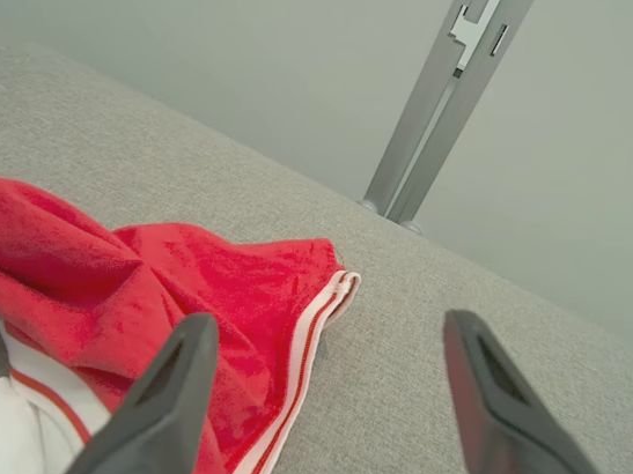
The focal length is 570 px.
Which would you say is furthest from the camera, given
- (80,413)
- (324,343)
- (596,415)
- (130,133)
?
(130,133)

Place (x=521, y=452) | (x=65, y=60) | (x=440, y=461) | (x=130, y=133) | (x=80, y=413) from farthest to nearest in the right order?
1. (x=65, y=60)
2. (x=130, y=133)
3. (x=440, y=461)
4. (x=80, y=413)
5. (x=521, y=452)

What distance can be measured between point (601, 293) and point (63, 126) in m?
0.656

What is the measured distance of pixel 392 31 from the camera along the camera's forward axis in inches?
27.31

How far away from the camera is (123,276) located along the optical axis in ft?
0.653

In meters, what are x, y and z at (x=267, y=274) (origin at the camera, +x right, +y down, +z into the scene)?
(-0.024, 0.019, 0.277)

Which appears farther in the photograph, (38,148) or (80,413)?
(38,148)

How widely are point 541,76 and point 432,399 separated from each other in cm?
49.6

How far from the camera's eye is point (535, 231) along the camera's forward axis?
0.733 meters

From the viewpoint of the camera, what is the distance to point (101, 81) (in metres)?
0.496

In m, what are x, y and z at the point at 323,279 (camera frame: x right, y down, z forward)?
(0.003, 0.021, 0.278)

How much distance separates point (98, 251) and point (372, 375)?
157 mm

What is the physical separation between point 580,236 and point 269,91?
439 millimetres

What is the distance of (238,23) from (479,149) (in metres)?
0.344

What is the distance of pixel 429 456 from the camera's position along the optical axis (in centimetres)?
26.1

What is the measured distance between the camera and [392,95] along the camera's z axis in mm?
723

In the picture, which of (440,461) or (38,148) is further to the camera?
(38,148)

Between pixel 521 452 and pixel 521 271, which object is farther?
pixel 521 271

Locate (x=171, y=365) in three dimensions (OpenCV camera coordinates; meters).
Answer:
(-0.024, 0.022, 0.093)

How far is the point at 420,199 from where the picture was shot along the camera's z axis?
76.7 centimetres

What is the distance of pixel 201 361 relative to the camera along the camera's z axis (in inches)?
3.78

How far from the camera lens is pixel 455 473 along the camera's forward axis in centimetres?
25.9

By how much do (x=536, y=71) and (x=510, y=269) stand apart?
252 millimetres
